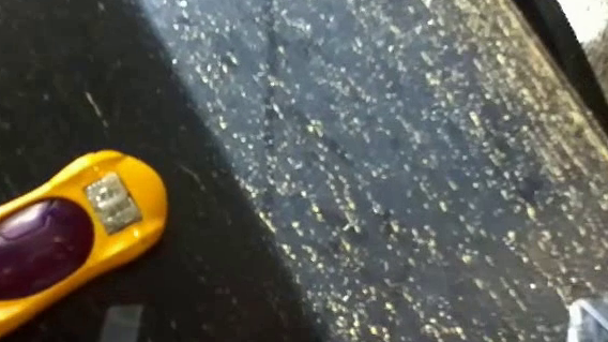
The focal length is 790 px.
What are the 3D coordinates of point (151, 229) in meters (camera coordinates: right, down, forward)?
(-0.040, 0.015, 0.203)

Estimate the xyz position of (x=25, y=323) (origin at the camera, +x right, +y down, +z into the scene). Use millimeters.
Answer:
(-78, 42, 209)

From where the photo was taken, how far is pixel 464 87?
239mm

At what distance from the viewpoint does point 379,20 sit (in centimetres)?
23.9

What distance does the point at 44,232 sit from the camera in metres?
0.194

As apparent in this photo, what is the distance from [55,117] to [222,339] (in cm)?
7.9

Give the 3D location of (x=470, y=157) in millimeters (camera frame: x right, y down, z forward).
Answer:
(47, -4, 236)

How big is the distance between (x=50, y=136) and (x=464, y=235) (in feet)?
0.399

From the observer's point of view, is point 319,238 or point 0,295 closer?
point 0,295

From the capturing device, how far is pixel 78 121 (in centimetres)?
22.1

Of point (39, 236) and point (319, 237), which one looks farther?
point (319, 237)

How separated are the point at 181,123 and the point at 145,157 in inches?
0.56

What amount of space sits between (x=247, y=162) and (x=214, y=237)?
0.024 meters

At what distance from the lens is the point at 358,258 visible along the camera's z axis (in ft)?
0.741

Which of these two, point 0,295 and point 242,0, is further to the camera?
point 242,0

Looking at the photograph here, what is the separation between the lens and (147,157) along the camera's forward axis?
22.2 cm

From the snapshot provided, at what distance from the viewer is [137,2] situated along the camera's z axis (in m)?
0.230

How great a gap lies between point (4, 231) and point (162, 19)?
7.8 cm

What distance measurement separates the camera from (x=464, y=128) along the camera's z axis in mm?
237

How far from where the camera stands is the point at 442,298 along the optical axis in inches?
8.95
